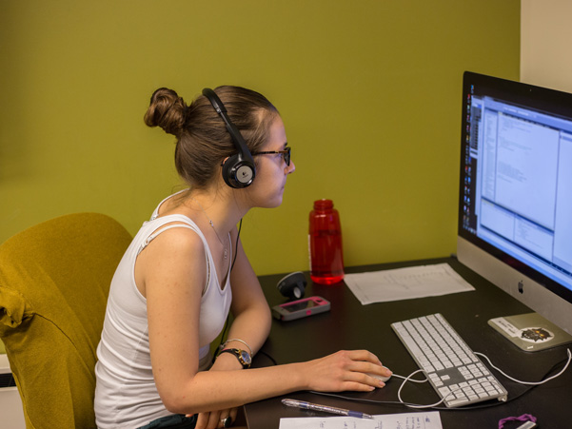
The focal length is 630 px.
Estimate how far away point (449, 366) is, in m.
1.268
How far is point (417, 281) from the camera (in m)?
1.759
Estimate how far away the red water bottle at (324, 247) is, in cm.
180.5
